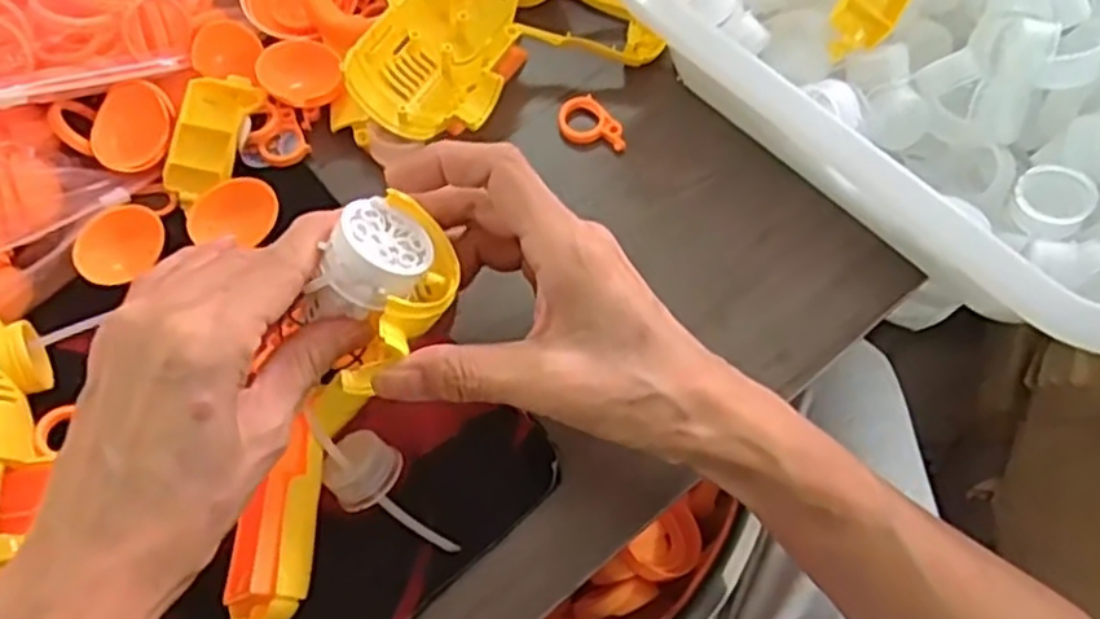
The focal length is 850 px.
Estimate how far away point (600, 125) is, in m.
0.434
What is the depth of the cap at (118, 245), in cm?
41.4
